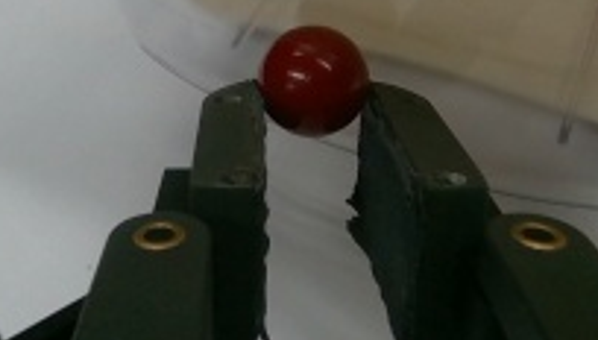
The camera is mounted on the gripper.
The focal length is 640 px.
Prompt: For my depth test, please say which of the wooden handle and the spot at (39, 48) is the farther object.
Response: Not in frame

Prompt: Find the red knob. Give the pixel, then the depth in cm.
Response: (315, 80), 10 cm

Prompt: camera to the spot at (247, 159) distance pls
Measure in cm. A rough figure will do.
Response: Approx. 8 cm

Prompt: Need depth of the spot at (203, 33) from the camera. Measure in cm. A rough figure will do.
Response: Approx. 18 cm

